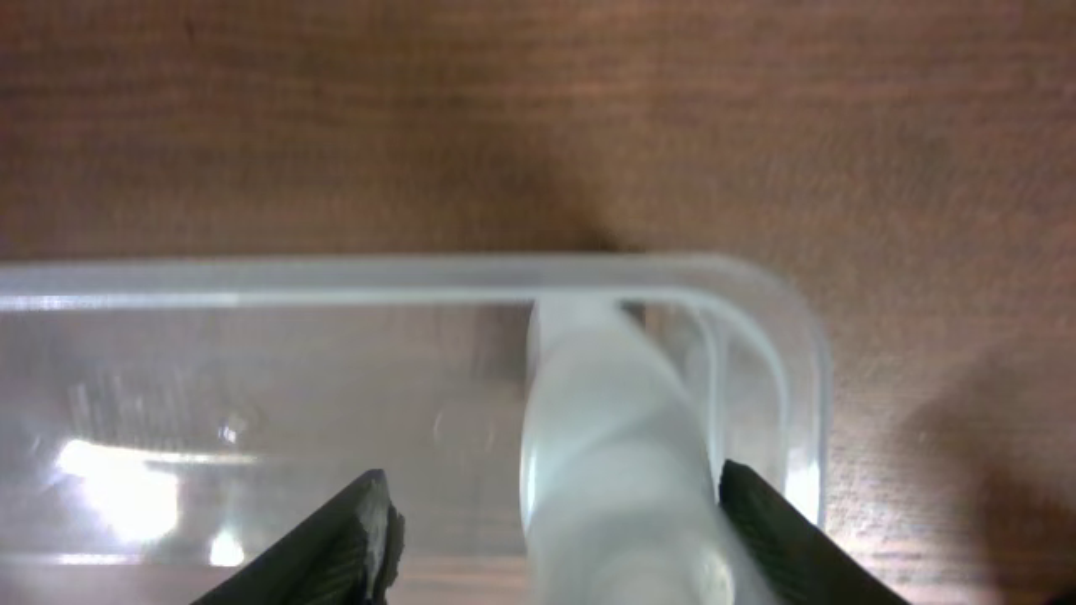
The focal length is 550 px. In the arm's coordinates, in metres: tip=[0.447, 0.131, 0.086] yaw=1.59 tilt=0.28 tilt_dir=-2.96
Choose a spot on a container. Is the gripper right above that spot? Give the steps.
Container: pixel (219, 384)
Spot straight below the gripper: (547, 360)
Gap right in the image ≈ -0.117 m
Gap up in the image ≈ -0.012 m
Image right, in the arm's axes = (cos(yaw), sin(yaw)) = (cos(1.59), sin(1.59)) = (-0.019, 1.000)
Image up, in the arm's axes = (-sin(yaw), cos(yaw)) = (-1.000, -0.019)
Move = gap right · image right + gap up · image up = -0.117 · (-0.019, 1.000) + (-0.012) · (-1.000, -0.019) = (0.014, -0.117) m
Target = tip + move = (0.447, 0.131) + (0.014, -0.117) = (0.461, 0.014) m
Length of the move = √(0.014² + (-0.117)²) = 0.118 m
Lined up (within 0.02 m)? 0.118 ≥ 0.02, so no
